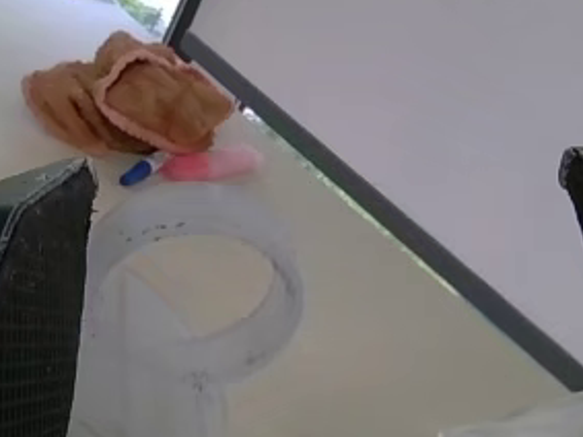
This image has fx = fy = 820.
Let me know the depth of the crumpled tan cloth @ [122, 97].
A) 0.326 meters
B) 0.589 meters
B)
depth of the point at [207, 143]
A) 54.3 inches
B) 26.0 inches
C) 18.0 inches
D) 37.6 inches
B)
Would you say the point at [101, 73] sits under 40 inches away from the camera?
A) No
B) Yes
B)
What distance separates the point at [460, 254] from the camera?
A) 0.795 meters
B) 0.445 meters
A)
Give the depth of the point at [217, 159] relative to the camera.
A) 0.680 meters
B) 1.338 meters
A)
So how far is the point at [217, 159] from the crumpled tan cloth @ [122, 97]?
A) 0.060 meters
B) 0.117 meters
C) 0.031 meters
B)
